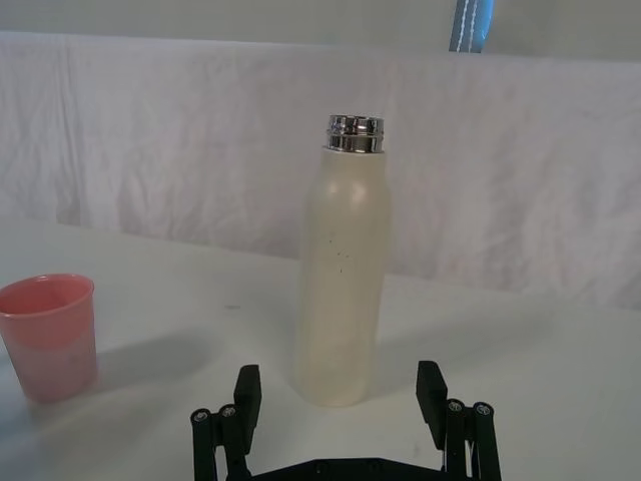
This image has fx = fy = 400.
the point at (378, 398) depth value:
13 in.
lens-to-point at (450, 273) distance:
25 in.
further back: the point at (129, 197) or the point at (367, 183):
The point at (129, 197).
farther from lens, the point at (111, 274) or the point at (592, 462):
The point at (111, 274).
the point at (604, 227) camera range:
22 in.
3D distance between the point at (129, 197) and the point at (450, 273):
23 in.
